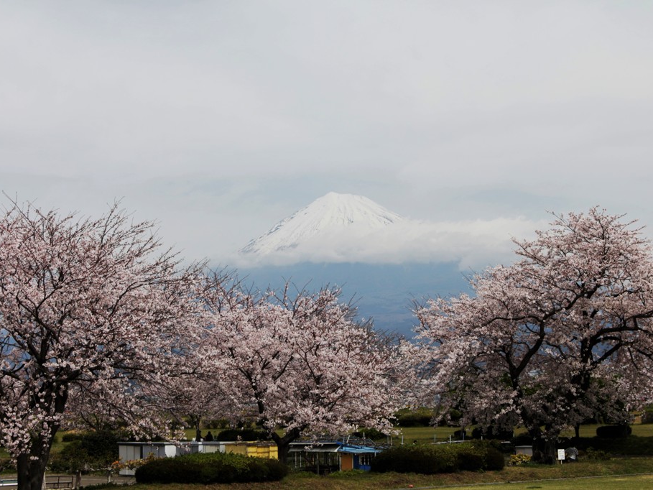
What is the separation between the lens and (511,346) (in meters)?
35.8

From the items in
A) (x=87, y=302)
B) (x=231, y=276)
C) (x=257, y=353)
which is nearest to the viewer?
(x=87, y=302)

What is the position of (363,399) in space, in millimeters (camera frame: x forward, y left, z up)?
(31401, -1626, -6736)

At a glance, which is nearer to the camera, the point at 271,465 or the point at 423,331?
the point at 271,465

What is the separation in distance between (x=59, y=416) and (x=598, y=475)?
2293 centimetres

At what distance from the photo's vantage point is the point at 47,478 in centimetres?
4268

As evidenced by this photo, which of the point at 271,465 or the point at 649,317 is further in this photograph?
the point at 649,317

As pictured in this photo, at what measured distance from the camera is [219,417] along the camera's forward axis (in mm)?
34264

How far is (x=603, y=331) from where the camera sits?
34.2 metres

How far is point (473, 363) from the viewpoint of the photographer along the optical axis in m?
37.0

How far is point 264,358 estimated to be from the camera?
104ft

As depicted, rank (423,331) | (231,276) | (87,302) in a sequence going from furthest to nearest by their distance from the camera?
(231,276)
(423,331)
(87,302)

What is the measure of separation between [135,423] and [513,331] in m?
18.5

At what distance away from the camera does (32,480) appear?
24882 mm

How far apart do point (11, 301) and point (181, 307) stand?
20.3 feet

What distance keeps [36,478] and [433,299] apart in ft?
79.9

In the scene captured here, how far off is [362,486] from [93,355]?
11738 mm

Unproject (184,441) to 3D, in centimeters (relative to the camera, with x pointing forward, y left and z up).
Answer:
(4566, 896, -1239)

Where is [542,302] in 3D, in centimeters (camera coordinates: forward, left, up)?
(3519, -1054, -283)

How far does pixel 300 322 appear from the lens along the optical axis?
35772mm

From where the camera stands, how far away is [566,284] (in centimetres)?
3474

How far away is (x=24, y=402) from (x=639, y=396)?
88.7ft

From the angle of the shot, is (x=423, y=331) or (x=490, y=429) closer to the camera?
(x=423, y=331)
